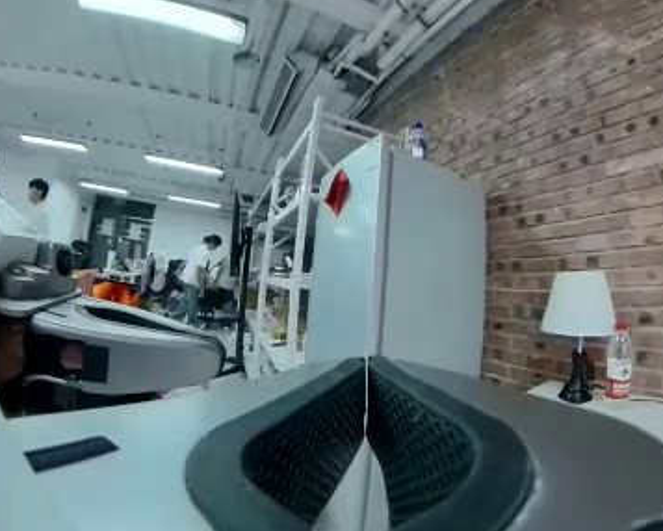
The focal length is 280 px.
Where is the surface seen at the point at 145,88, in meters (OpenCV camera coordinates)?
(-2.205, -1.920, 2.574)

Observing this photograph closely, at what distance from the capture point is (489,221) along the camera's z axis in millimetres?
1085

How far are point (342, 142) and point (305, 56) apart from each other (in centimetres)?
106.8

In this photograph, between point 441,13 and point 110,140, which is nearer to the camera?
point 441,13

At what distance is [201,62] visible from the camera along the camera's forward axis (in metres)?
2.21

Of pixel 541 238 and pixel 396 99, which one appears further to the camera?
pixel 396 99

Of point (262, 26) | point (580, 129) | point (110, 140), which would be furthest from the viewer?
point (110, 140)

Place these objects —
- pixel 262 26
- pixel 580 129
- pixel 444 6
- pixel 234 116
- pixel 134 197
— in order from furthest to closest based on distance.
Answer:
1. pixel 134 197
2. pixel 234 116
3. pixel 262 26
4. pixel 444 6
5. pixel 580 129

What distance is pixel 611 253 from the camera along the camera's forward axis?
2.036ft

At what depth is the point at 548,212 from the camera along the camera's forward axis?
0.83 meters

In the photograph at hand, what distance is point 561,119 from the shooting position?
0.75 metres

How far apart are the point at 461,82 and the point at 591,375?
1.49 metres

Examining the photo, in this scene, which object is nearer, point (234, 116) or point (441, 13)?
point (441, 13)

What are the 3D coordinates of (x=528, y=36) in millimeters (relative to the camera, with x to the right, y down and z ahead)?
(877, -1015, 820)

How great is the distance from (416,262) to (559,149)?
2.272 feet

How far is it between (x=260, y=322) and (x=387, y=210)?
164.9 cm

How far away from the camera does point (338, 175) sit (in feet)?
3.39

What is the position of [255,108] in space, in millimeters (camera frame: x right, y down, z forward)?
(-952, -1830, 3002)

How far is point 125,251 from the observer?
4.63m

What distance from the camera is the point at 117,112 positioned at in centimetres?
303.7

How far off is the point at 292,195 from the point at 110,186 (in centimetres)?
453.7

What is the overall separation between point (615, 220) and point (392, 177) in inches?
28.81

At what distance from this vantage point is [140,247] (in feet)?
15.42
